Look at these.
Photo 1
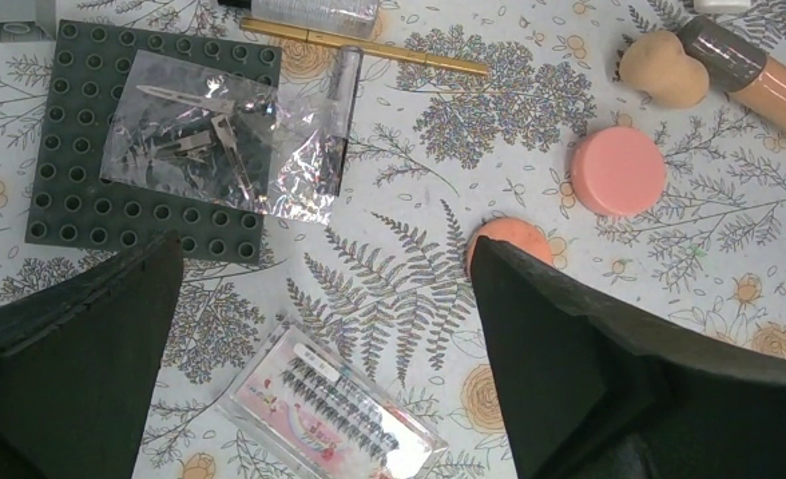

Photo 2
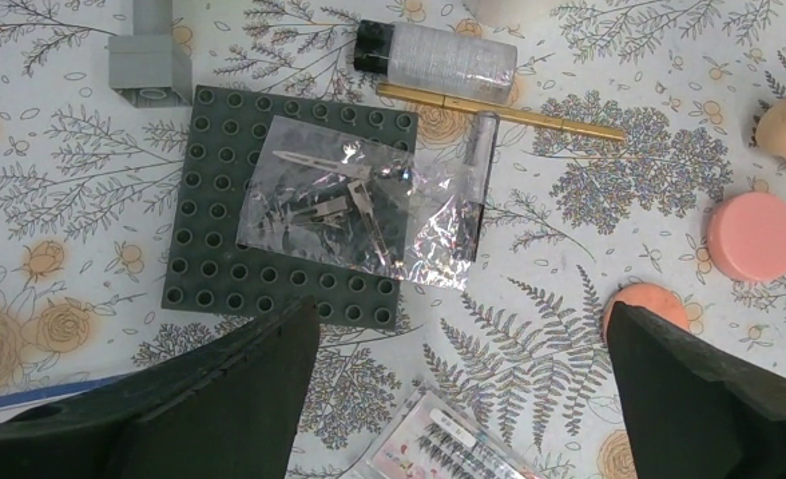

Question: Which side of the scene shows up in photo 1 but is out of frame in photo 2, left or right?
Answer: Right.

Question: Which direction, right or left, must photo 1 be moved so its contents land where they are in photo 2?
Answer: Right.

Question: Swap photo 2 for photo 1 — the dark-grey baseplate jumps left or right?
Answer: Left.

